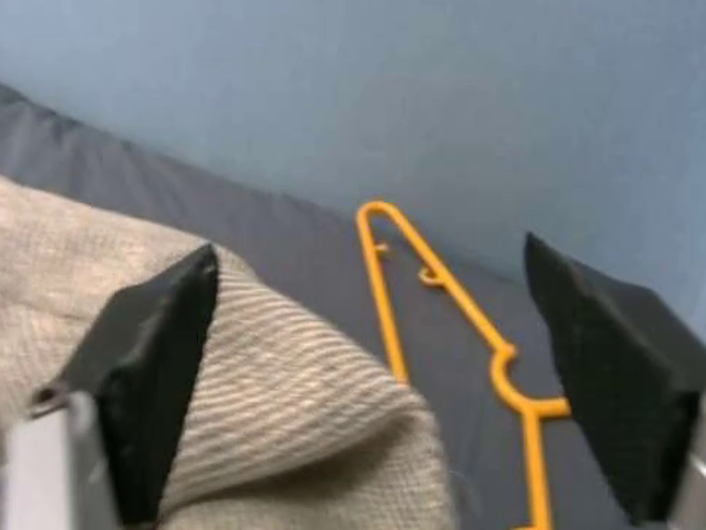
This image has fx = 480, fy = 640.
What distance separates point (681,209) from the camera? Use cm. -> 45.1 cm
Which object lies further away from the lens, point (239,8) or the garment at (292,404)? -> Point (239,8)
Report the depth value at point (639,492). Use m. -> 0.093 m
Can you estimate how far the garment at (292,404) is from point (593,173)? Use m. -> 0.390 m
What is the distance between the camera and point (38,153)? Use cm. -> 65.7 cm
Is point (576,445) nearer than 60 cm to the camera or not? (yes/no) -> Yes
